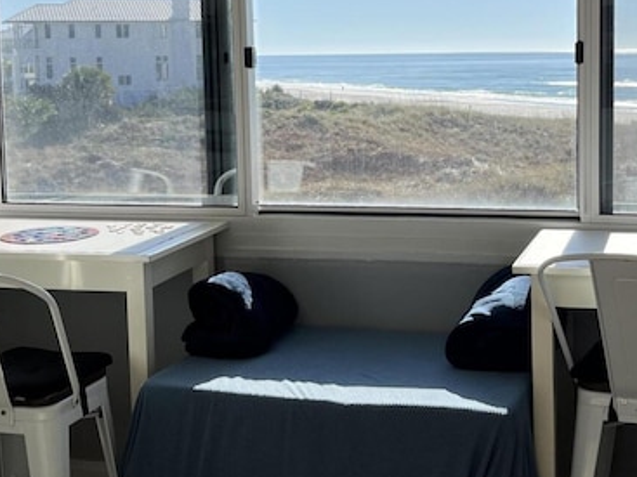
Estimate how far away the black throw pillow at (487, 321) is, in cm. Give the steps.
Edge pixels: (504, 267), (504, 373)
True size ≈ 28.4 cm
Apparent size = 373 − 267 = 106 px
Focal length ≈ 1140 px
Depth = focal length × true size / apparent size = 1140 × 28.4 / 106 = 305.4 cm
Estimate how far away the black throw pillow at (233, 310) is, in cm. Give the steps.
Edge pixels: (189, 311), (298, 311)
True size ≈ 31.4 cm
Apparent size = 298 − 189 = 109 px
Depth = focal length × true size / apparent size = 1140 × 31.4 / 109 = 328.4 cm
